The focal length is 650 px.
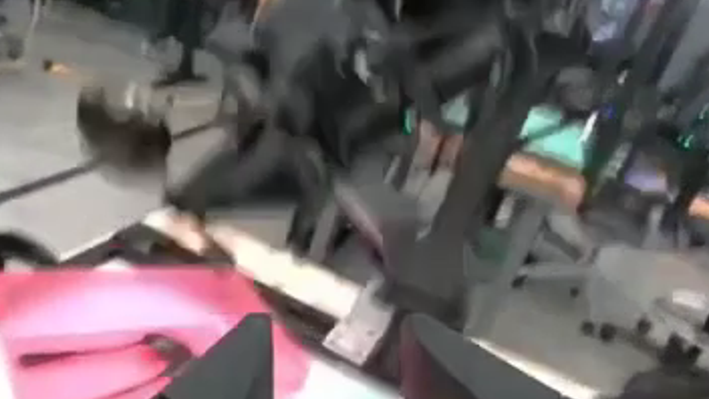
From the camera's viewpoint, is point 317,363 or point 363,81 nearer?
point 363,81

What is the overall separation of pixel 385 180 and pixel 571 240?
10.885 ft

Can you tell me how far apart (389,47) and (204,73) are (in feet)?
15.55

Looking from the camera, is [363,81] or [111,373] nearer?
[363,81]

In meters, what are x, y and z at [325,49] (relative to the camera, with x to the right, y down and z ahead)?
(-0.016, -0.076, 0.338)

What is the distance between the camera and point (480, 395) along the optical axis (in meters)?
0.08

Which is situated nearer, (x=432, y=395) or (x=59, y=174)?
(x=432, y=395)

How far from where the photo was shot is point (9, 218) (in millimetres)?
2301

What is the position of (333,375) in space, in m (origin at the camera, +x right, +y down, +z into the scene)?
(-0.024, 0.185, 0.678)

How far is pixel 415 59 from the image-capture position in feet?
1.10

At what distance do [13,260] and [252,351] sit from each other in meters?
0.67

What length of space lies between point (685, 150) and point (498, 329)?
3.502ft

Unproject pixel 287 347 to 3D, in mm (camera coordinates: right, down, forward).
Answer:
(-65, 140, 608)

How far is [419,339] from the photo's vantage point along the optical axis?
95 millimetres

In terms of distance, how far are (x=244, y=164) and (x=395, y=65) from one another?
95 millimetres

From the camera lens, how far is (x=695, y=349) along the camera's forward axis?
108.60 inches

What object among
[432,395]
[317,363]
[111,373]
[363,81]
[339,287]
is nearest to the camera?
[432,395]

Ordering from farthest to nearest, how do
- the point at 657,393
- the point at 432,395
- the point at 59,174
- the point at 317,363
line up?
the point at 59,174, the point at 317,363, the point at 657,393, the point at 432,395

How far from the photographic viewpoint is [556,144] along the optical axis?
2.03 m

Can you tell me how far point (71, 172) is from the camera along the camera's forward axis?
282.5 cm

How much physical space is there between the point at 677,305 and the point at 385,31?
3099mm

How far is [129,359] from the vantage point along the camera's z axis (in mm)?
593

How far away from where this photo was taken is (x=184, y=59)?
463.4 cm
